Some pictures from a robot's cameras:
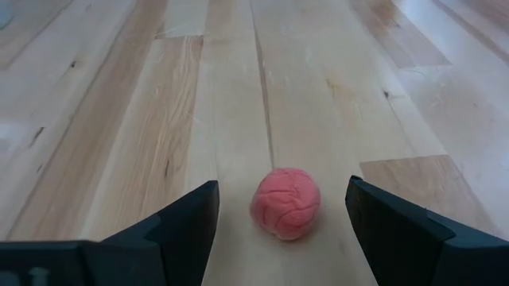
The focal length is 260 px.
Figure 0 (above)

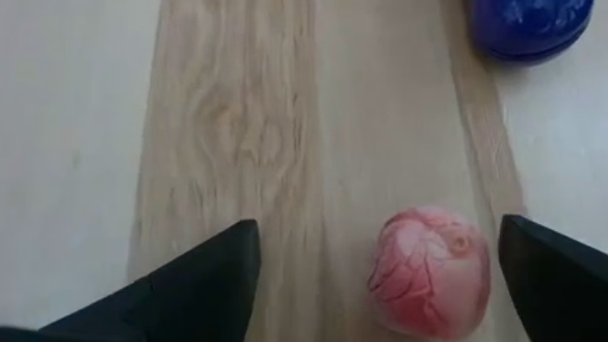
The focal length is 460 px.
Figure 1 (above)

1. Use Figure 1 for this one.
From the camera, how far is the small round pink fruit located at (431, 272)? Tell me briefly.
The small round pink fruit located at (431, 272) appears at a camera distance of 9.8 centimetres.
